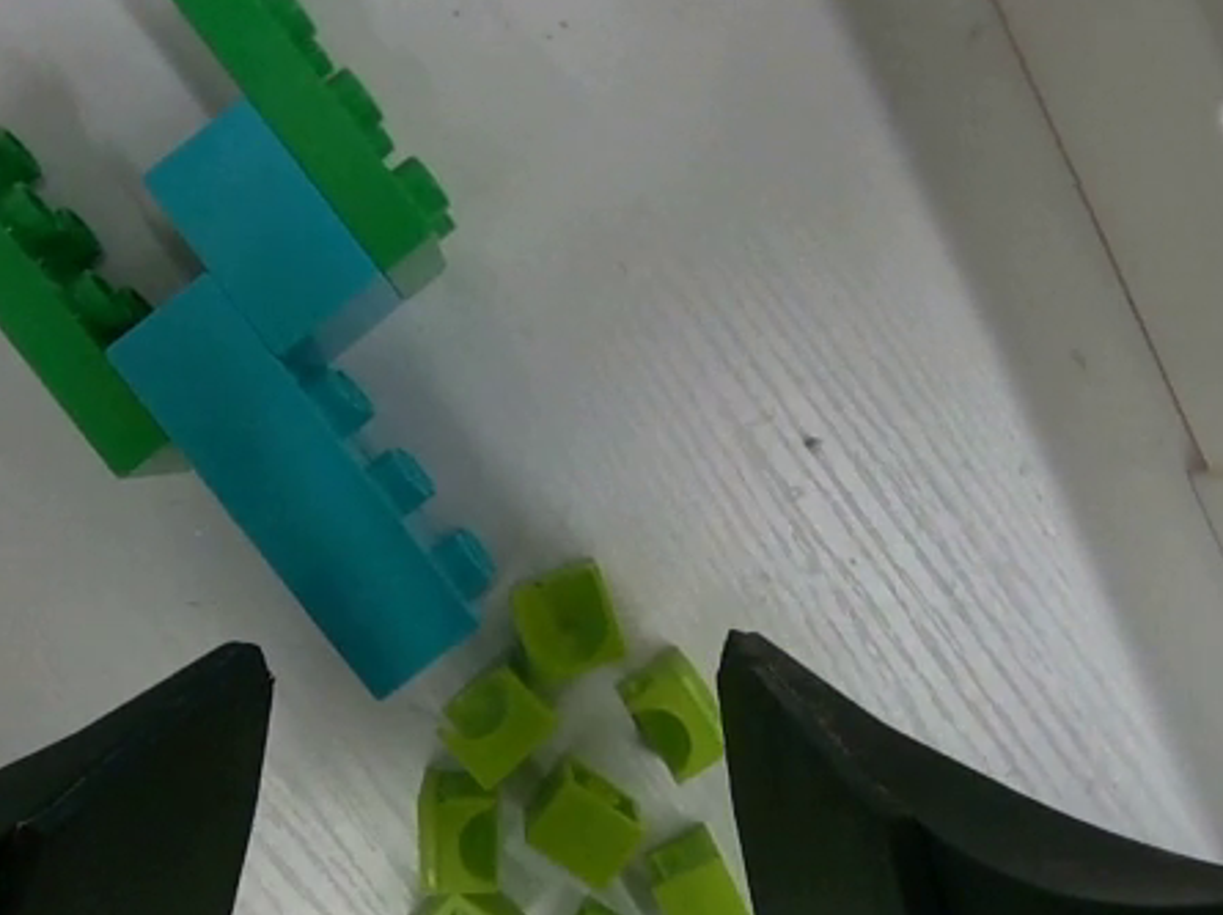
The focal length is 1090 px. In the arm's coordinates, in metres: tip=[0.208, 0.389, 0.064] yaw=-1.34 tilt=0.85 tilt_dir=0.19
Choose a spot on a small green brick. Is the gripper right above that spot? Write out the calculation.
Small green brick: at (704, 910)
Spot straight below the gripper: (492, 630)
Offset right in the picture ≈ 0.035 m
Offset up in the picture ≈ -0.045 m
Picture right, in the arm's axes = (cos(yaw), sin(yaw)) = (cos(-1.34), sin(-1.34)) = (0.229, -0.973)
Picture up, in the arm's axes = (-sin(yaw), cos(yaw)) = (0.973, 0.229)
Move = offset right * picture right + offset up * picture up = 0.035 * (0.229, -0.973) + (-0.045) * (0.973, 0.229) = (-0.036, -0.044) m
Goal = tip + move = (0.208, 0.389) + (-0.036, -0.044) = (0.172, 0.345) m
Length of the move = sqrt((-0.036)^2 + (-0.044)^2) = 0.057 m
Lined up (within 0.02 m)? 0.057 >= 0.02, so no
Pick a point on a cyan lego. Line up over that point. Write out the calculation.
Cyan lego: at (259, 432)
Spot straight below the gripper: (492, 630)
Offset right in the picture ≈ -0.032 m
Offset up in the picture ≈ 0.032 m
Picture right, in the arm's axes = (cos(yaw), sin(yaw)) = (cos(-1.34), sin(-1.34)) = (0.229, -0.973)
Picture up, in the arm's axes = (-sin(yaw), cos(yaw)) = (0.973, 0.229)
Move = offset right * picture right + offset up * picture up = -0.032 * (0.229, -0.973) + 0.032 * (0.973, 0.229) = (0.024, 0.038) m
Goal = tip + move = (0.208, 0.389) + (0.024, 0.038) = (0.232, 0.427) m
Length of the move = sqrt(0.024^2 + 0.038^2) = 0.045 m
Already lined up (within 0.02 m)? 0.045 >= 0.02, so no
